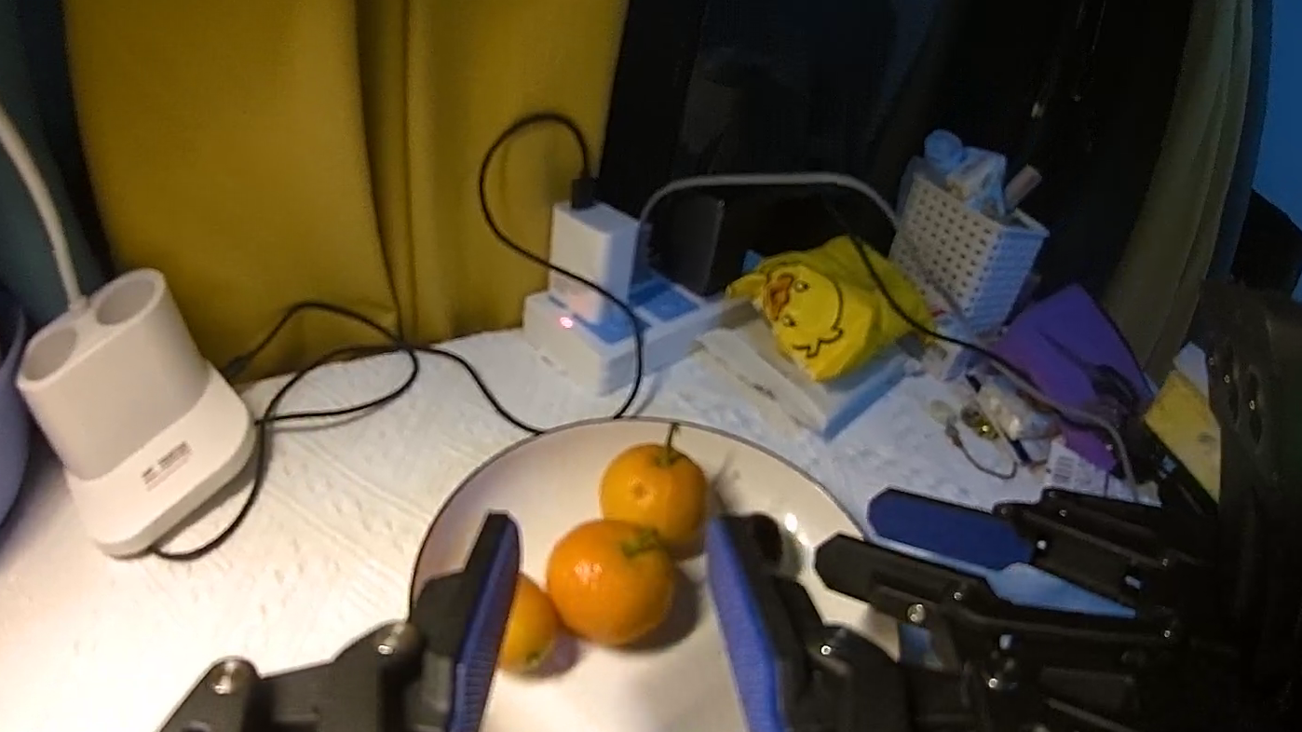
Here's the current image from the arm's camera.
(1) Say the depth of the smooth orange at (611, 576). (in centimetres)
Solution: 17.7
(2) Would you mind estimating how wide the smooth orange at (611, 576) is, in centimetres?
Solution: 4.3
